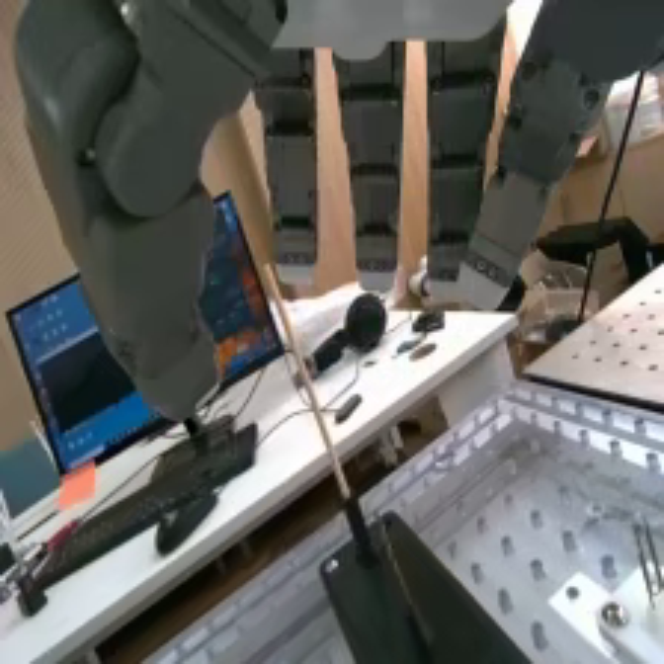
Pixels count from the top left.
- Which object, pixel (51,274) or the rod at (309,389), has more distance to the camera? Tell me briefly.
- Depth comparison of pixel (51,274) and the rod at (309,389): the farther is pixel (51,274).
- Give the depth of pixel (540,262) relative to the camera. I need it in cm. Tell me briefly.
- The range from the camera to pixel (540,262) is 257.9 centimeters.
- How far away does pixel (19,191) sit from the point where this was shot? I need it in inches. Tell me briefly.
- Measured from the camera, pixel (19,191) is 90.7 inches away.
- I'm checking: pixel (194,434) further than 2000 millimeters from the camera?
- Nope.
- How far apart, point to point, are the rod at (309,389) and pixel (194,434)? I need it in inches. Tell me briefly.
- The rod at (309,389) and pixel (194,434) sit about 32.6 inches from each other.
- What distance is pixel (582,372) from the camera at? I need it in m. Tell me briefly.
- The camera is separated from pixel (582,372) by 0.376 meters.
